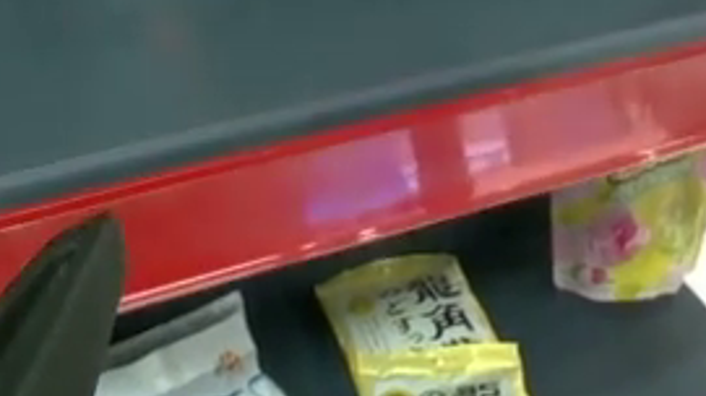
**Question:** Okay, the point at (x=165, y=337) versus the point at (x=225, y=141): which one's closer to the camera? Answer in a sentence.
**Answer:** Of the point at (x=165, y=337) and the point at (x=225, y=141), the shallower in depth is the point at (x=225, y=141).

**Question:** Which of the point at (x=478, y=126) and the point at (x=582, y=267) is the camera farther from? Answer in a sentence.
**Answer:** Of the two, the point at (x=478, y=126) and the point at (x=582, y=267), the farther is the point at (x=582, y=267).

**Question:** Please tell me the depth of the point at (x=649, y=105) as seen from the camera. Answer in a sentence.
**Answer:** The point at (x=649, y=105) lies at roughly 320 mm from the camera.

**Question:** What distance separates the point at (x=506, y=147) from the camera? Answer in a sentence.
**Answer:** From the viewpoint of this photo, the point at (x=506, y=147) is 305 mm away.

